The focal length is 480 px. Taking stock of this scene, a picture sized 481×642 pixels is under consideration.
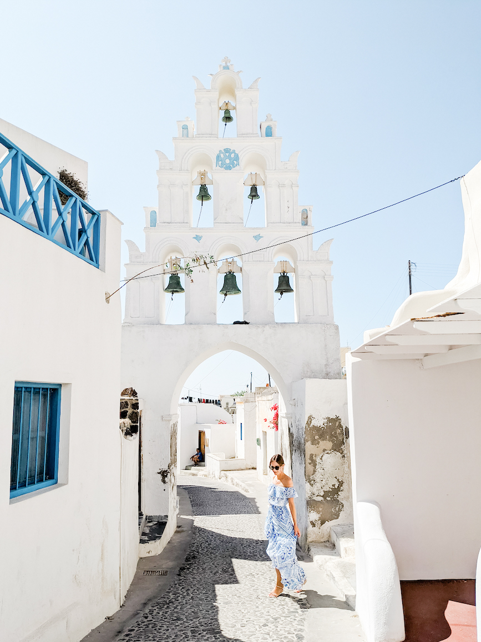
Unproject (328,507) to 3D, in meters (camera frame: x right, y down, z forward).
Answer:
(1.35, 2.85, 7.34)

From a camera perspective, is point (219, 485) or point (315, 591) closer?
point (315, 591)

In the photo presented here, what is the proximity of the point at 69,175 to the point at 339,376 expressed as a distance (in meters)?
5.70

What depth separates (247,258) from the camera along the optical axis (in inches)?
361

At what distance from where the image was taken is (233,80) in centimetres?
967

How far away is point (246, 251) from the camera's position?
30.1ft

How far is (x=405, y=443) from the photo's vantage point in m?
4.54

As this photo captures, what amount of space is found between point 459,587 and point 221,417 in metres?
23.9

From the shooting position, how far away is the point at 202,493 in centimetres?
1403

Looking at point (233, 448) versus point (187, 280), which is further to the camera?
point (233, 448)

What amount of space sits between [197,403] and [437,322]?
24.2m

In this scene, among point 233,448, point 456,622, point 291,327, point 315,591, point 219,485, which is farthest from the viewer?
point 233,448

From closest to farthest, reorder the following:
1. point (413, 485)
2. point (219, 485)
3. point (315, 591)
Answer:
1. point (413, 485)
2. point (315, 591)
3. point (219, 485)

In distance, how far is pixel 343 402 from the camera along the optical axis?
299 inches

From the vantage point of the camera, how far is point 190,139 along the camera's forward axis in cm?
937

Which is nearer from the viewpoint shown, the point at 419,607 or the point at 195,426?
the point at 419,607

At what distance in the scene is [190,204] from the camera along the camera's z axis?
31.0 ft

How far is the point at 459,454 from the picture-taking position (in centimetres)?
453

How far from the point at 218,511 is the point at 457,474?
7.49 meters

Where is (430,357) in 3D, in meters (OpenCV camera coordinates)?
(1.78, 0.34, 4.47)

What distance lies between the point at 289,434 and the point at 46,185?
20.4ft

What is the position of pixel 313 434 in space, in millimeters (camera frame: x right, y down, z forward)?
(1141, 1773, 7523)

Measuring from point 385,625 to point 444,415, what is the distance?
75.0 inches
